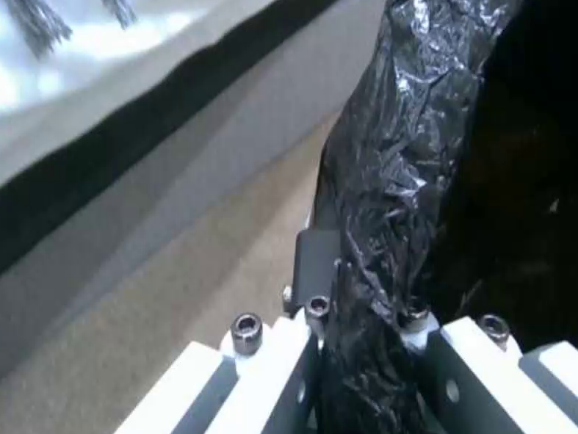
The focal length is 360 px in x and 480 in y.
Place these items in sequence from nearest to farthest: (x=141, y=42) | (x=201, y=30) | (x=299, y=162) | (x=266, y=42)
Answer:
(x=141, y=42), (x=201, y=30), (x=266, y=42), (x=299, y=162)

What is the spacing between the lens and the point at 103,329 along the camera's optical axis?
0.494 m

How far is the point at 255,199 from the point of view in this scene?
63.1 cm

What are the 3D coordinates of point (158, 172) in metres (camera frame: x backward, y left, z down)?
(-0.499, 0.175, -0.045)

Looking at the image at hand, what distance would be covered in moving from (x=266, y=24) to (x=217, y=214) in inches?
9.54

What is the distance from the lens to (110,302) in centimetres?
51.4

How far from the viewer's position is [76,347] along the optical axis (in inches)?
18.85

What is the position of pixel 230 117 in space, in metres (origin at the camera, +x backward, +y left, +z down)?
(-0.554, 0.088, -0.113)

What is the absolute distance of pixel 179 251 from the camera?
0.564 meters

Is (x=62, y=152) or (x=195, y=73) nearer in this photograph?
(x=62, y=152)

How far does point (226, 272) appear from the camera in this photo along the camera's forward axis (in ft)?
1.788

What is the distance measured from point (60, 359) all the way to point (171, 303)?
137 millimetres

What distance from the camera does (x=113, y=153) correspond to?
1.247 ft

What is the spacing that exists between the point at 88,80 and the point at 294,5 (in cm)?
33.6

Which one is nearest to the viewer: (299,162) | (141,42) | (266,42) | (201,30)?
(141,42)

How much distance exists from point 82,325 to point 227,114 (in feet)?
0.955

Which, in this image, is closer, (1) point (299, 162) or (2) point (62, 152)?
(2) point (62, 152)

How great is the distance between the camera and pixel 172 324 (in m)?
0.499

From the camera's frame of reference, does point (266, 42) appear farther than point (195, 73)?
Yes

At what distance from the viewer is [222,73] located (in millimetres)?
457

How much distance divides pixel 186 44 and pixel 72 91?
11.4 cm

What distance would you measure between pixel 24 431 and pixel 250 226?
337 mm

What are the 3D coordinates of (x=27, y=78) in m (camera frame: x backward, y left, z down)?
(-0.235, 0.162, -0.065)
